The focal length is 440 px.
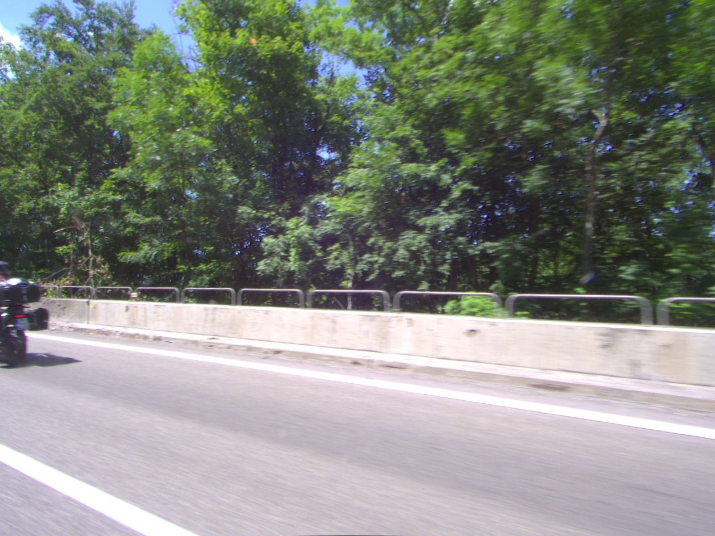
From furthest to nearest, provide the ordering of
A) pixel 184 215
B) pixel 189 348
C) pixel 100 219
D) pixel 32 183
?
1. pixel 100 219
2. pixel 32 183
3. pixel 184 215
4. pixel 189 348

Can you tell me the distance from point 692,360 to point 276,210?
14122 millimetres

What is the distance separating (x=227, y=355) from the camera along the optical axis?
28.1 ft

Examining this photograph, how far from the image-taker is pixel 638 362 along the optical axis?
6058 mm

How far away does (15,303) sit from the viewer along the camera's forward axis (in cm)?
726

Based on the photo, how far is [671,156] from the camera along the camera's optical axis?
33.7ft

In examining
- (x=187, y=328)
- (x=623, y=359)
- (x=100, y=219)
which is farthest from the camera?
(x=100, y=219)

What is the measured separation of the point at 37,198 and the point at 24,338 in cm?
2374

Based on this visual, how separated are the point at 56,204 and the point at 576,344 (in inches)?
931

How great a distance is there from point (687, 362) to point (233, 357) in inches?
283

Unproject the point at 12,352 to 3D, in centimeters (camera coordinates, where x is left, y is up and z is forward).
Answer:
(613, -143, 762)

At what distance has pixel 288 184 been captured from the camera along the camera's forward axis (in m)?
18.6

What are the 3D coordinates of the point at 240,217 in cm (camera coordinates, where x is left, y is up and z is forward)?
(433, 178, 1606)

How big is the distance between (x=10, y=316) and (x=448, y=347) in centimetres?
721

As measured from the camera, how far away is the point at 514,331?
273 inches

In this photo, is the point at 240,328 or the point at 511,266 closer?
the point at 240,328

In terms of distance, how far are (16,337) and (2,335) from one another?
63 centimetres

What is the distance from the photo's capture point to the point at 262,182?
19.3 m

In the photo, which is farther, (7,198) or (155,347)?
(7,198)

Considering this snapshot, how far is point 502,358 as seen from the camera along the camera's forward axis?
6.98 m

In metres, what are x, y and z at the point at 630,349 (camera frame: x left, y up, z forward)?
(-3.75, -1.08, 6.12)

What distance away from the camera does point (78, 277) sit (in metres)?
20.1

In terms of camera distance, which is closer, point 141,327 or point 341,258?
point 141,327
